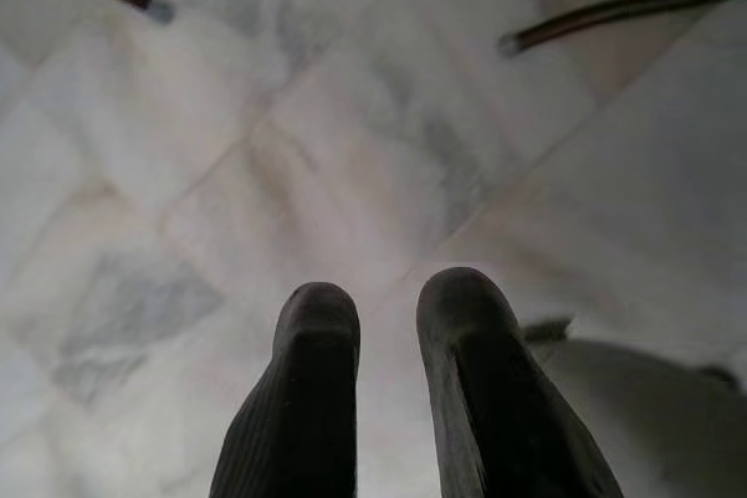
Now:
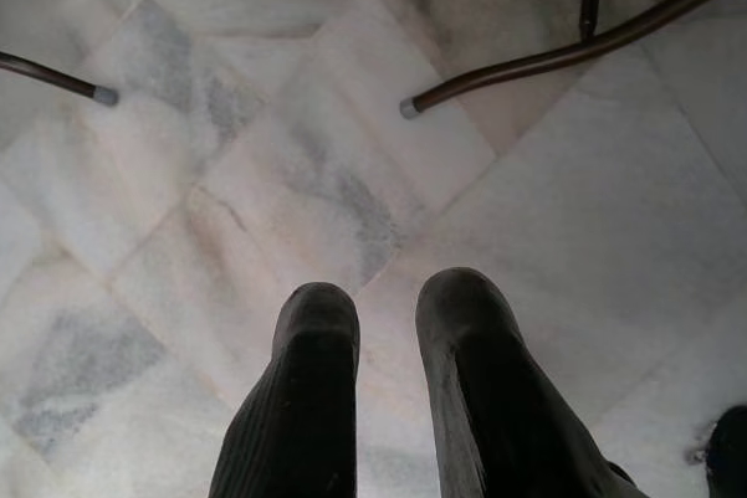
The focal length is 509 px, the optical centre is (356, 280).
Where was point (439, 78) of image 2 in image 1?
[541, 16]
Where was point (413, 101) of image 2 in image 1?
[514, 38]
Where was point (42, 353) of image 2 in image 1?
[84, 298]
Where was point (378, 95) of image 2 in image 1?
[471, 29]
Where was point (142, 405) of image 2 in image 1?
[196, 357]
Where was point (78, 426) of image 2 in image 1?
[124, 378]
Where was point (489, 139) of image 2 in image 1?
[591, 87]
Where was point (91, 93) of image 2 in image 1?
[143, 5]
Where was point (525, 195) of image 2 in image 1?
[626, 150]
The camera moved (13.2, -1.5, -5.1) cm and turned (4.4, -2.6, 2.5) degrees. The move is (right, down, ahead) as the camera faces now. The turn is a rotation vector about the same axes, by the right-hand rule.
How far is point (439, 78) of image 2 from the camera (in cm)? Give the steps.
Same point in image 1: (541, 16)
Lens distortion: small
With the camera's turn undone = (541, 16) rotated by (-4.4, 2.6, -2.5) degrees = (550, 52)
Disparity in x = 550 - 439 = 111 px
Pixels from centre = 550 - 356 = 194 px
Depth = (focal length * move right - pixels from centre * move ahead) / disparity = (509 * 13.2 - 194 * (-5.1)) / 111 = (6718.8 - (-989.4)) / 111 = 7708.2 / 111 = 69.4 cm
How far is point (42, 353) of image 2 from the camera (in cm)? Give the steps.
Same point in image 1: (84, 298)
Lens distortion: small
With the camera's turn undone = (84, 298) rotated by (-4.4, 2.6, -2.5) degrees = (113, 348)
Disparity in x = 113 - 42 = 71 px
Pixels from centre = 113 - 356 = -243 px
Depth = (focal length * move right - pixels from centre * move ahead) / disparity = (509 * 13.2 - (-243) * (-5.1)) / 71 = (6718.8 - 1239.3) / 71 = 5479.5 / 71 = 77.2 cm
